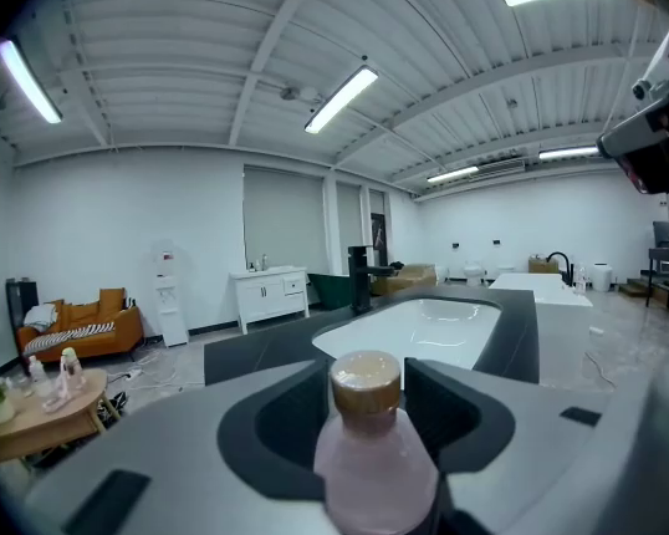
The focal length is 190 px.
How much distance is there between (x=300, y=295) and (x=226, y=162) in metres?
2.354

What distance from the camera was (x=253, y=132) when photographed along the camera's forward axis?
2.432m

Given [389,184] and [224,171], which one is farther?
[389,184]

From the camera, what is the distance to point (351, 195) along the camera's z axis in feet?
13.284

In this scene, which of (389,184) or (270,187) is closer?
(270,187)

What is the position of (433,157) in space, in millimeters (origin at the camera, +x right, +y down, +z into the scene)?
(1967, -2308, 3225)

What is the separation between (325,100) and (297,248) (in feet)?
7.601

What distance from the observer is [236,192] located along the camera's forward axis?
2.692m

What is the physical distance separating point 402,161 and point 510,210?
9.364ft

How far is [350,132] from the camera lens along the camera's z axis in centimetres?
262.7

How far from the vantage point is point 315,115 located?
1871 millimetres

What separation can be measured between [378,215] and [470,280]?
2808mm

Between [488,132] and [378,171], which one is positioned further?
[378,171]

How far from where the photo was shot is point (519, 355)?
0.567 ft

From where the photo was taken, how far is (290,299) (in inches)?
106.26

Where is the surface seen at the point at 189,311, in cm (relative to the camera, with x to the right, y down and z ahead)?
(-204.5, 59.9, 233.8)

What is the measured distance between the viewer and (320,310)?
10.462 ft

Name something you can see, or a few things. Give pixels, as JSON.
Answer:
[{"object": "bottle", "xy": [374, 457]}, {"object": "cap", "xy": [367, 385]}]
